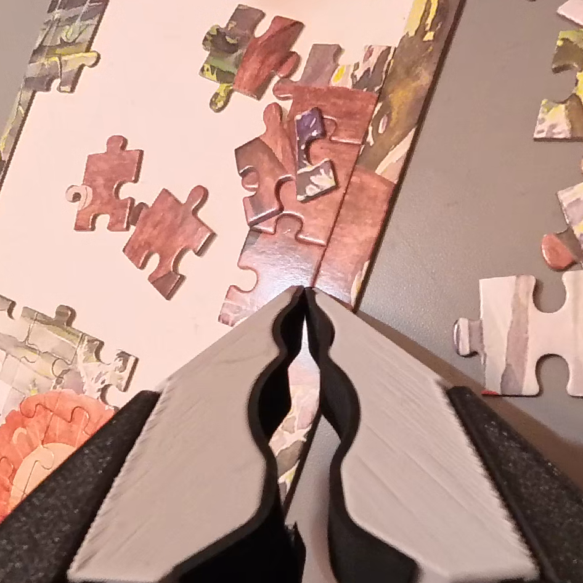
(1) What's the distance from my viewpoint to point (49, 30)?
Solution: 271 mm
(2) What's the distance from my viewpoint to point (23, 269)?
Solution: 235 mm
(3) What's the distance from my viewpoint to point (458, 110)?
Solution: 151 mm
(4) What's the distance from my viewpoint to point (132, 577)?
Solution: 61 mm
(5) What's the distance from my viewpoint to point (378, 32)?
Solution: 172 mm
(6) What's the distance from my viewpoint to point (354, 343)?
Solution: 108 mm
